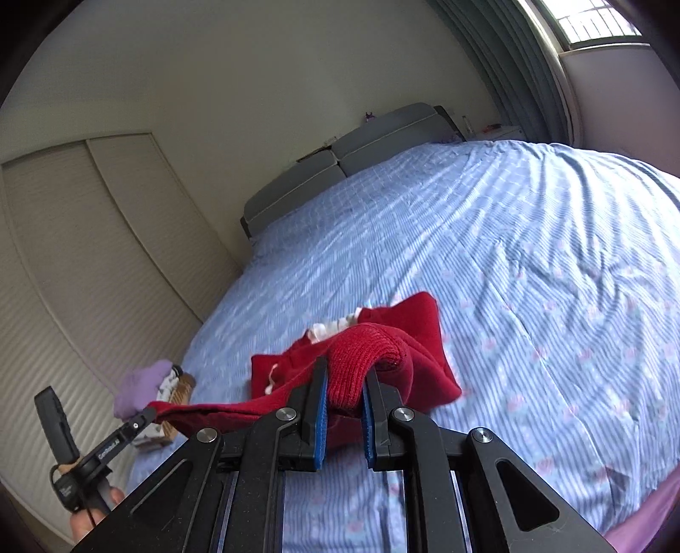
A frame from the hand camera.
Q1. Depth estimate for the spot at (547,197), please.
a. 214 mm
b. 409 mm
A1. b

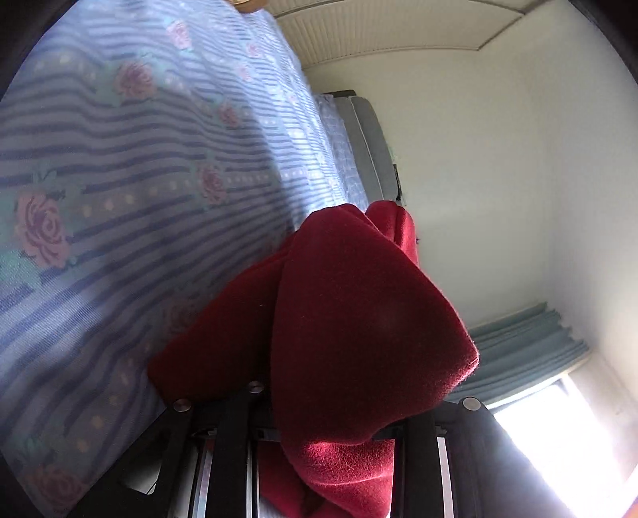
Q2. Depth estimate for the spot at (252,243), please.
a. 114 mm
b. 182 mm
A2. a

